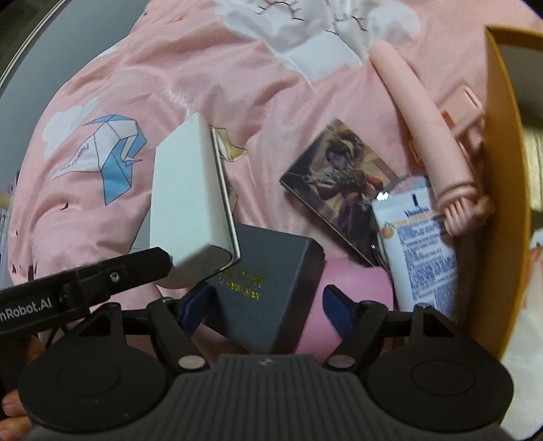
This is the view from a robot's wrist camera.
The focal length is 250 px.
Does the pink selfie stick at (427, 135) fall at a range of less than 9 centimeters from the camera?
no
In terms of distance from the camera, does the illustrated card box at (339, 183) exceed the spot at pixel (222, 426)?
yes
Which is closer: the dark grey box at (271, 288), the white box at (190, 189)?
the dark grey box
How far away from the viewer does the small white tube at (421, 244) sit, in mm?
133 millimeters
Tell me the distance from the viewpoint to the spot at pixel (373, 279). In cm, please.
15.3 centimeters
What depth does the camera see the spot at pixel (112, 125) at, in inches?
8.7 inches
